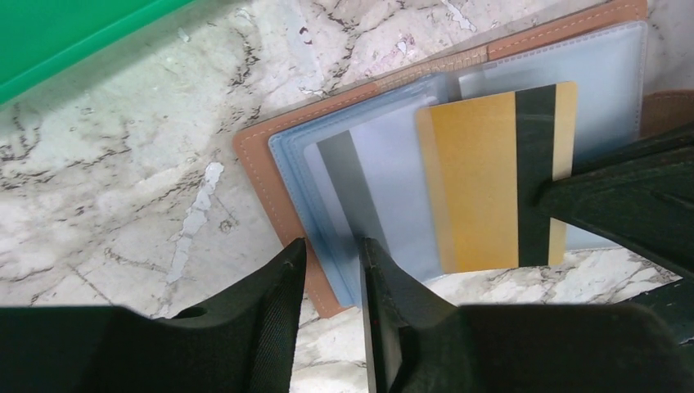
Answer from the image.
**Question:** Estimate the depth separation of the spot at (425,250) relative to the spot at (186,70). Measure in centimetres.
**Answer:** 4.1 centimeters

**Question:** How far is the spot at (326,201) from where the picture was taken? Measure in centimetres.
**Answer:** 14.6 centimeters

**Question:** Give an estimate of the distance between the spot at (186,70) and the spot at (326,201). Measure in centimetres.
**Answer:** 7.0 centimeters

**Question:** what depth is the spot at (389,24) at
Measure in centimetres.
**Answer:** 12.7 centimeters

